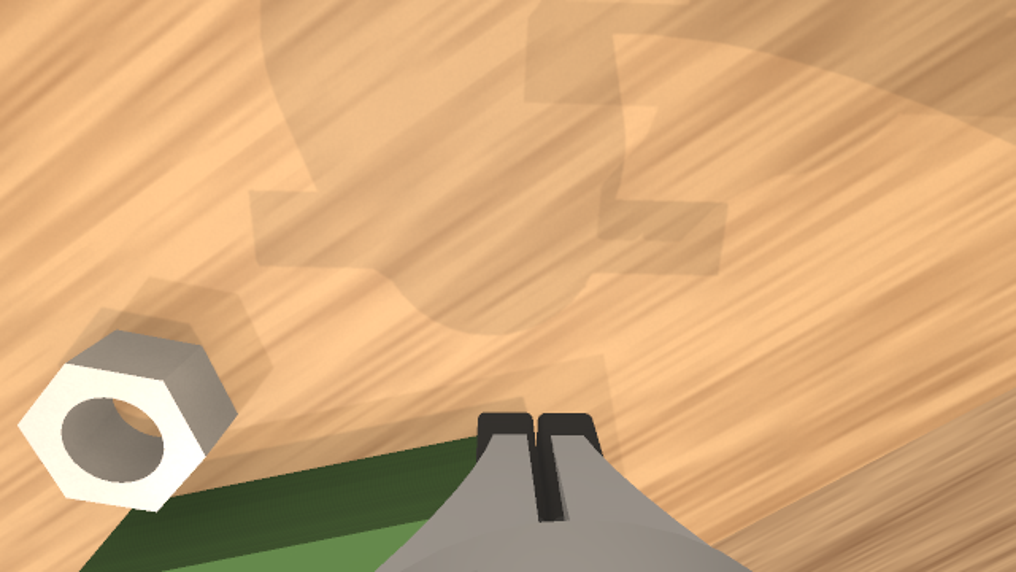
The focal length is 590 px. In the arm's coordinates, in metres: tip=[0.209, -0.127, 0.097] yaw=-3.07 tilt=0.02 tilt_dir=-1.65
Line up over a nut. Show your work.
Nut: at (111, 445)
Where the gripper would land: (520, 341)
Offset right in the picture ≈ -0.109 m
Offset up in the picture ≈ -0.028 m
Picture right, in the arm's axes = (cos(yaw), sin(yaw)) = (cos(-3.07), sin(-3.07)) = (-0.997, -0.072)
Picture up, in the arm's axes = (-sin(yaw), cos(yaw)) = (0.072, -0.997)
Move = offset right * picture right + offset up * picture up = -0.109 * (-0.997, -0.072) + (-0.028) * (0.072, -0.997) = (0.107, 0.036) m
Goal = tip + move = (0.209, -0.127) + (0.107, 0.036) = (0.316, -0.091) m
Distance to move = sqrt(0.107^2 + 0.036^2) = 0.113 m
Lined up already (within 0.02 m)? 0.113 >= 0.02, so no
